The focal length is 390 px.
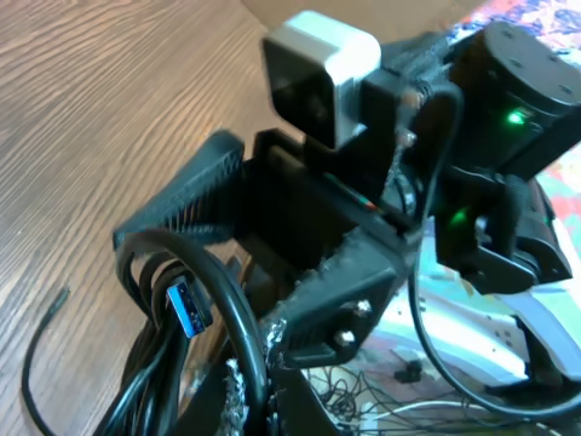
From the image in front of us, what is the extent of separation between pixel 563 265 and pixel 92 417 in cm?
37.2

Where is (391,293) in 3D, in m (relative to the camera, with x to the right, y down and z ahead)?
(0.038, 0.029, 0.153)

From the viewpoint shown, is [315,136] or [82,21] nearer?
[315,136]

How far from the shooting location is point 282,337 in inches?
5.47

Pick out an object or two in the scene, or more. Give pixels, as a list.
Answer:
- blue USB plug (191, 305)

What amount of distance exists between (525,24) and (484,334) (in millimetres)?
545

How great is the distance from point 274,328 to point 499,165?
0.145m

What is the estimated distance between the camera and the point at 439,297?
0.402 metres

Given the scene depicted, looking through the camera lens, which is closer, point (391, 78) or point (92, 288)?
point (391, 78)

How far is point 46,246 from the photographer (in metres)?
0.353

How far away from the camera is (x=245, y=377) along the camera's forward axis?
0.074 metres

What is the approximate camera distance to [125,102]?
477 millimetres

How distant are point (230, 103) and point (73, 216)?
31.6 centimetres

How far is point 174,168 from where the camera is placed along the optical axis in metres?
0.488

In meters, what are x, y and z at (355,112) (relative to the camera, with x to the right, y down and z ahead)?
(0.024, -0.039, 0.148)

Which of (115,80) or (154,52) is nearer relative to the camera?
(115,80)

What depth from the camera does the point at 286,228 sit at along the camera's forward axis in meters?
0.198

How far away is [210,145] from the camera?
0.635 ft
